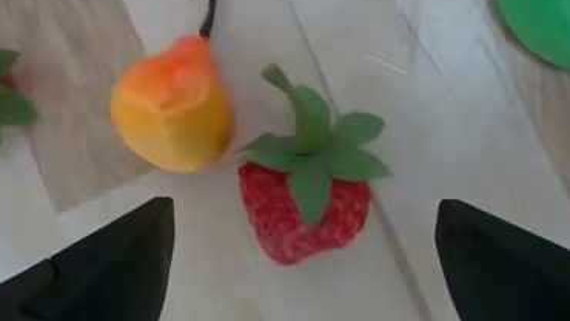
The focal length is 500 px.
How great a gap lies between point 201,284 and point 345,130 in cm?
6.3

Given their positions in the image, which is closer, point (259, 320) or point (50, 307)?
point (50, 307)

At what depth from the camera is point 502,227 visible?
0.092 m

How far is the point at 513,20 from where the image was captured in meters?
0.125

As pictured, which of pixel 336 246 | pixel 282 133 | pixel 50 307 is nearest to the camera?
pixel 50 307

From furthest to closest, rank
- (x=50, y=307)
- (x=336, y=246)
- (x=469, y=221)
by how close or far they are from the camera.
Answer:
(x=336, y=246), (x=469, y=221), (x=50, y=307)

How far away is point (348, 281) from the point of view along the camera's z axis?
14.1 cm

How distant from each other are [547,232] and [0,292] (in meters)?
0.126

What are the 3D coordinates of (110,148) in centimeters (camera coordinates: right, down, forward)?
(-5.2, -0.3, 14.6)

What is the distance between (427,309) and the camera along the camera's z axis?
13.9cm

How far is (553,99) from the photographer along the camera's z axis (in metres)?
0.130

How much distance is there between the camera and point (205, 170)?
0.143m

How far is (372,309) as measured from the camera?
140 millimetres

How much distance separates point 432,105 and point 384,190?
0.085 feet

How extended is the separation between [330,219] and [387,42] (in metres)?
0.053

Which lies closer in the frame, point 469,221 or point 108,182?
point 469,221

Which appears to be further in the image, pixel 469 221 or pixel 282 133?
pixel 282 133

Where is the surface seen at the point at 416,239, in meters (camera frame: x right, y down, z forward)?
(0.035, 0.021, 0.137)

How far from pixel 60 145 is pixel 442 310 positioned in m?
0.119

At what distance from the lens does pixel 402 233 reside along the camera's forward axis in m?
0.138

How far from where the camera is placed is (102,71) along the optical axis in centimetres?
14.4

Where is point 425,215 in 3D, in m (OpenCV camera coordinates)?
(0.037, 0.014, 0.137)

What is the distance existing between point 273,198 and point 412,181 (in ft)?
0.142
